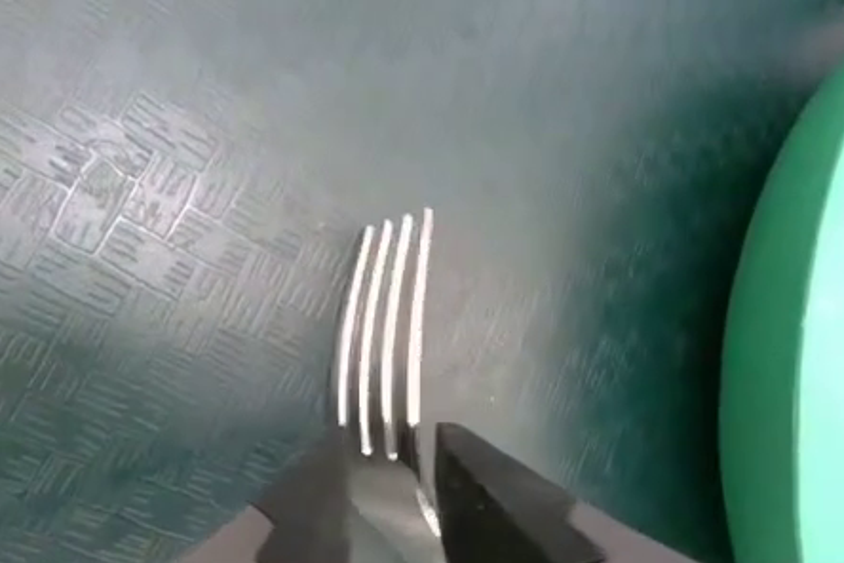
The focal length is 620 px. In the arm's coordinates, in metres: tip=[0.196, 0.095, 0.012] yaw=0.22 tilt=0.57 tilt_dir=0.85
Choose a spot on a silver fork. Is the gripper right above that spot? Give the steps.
Silver fork: at (386, 339)
Where the gripper would land: (337, 434)
Gap right in the image ≈ 0.008 m
Gap up in the image ≈ 0.020 m
Image right, in the arm's axes = (cos(yaw), sin(yaw)) = (cos(0.22), sin(0.22)) = (0.976, 0.218)
Image up, in the arm's axes = (-sin(yaw), cos(yaw)) = (-0.218, 0.976)
Move = gap right × image right + gap up × image up = 0.008 × (0.976, 0.218) + 0.020 × (-0.218, 0.976) = (0.003, 0.021) m
New position = tip + move = (0.196, 0.095) + (0.003, 0.021) = (0.199, 0.116) m
Length of the move = √(0.003² + 0.021²) = 0.021 m
Lined up (within 0.02 m)? 0.021 ≥ 0.02, so no
